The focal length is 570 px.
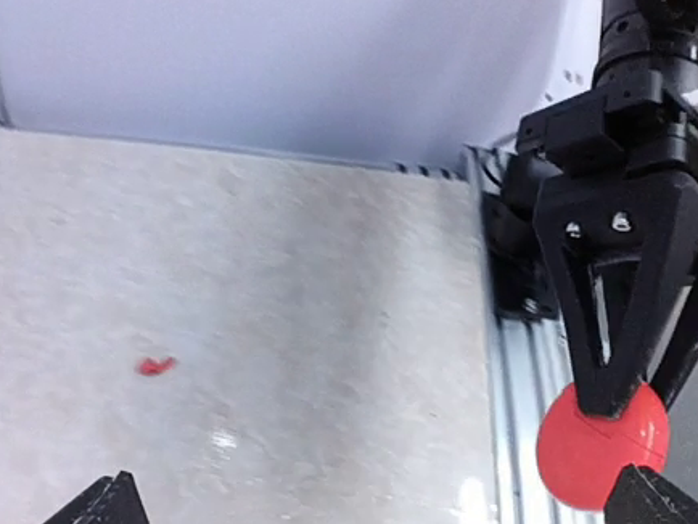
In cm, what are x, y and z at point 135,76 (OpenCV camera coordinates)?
(-30.4, -25.9, 73.8)

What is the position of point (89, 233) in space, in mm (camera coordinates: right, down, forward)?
(-285, -28, 579)

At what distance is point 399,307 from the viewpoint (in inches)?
21.40

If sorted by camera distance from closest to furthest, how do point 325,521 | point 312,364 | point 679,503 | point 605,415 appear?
point 679,503, point 605,415, point 325,521, point 312,364

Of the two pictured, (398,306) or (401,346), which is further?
(398,306)

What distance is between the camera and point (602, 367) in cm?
16.6

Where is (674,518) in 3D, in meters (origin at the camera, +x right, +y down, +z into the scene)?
(0.052, 0.042, 0.075)

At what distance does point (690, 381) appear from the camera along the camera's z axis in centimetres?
49.0

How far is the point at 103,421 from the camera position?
41.9 centimetres

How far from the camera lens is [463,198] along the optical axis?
68.4 cm

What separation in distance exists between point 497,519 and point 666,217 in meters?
0.315

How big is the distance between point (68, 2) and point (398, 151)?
20.33 inches

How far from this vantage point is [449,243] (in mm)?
621

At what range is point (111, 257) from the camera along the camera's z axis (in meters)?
0.555

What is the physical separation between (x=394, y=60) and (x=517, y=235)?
288 mm

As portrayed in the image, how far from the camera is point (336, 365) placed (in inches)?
19.15

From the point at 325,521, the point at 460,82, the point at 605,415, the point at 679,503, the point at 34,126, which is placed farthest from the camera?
the point at 34,126

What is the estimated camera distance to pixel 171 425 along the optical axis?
42.6cm

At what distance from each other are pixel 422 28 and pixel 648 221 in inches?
22.72

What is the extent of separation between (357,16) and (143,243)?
0.373m

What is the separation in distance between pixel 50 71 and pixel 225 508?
683 mm

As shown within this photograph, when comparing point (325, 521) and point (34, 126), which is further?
point (34, 126)
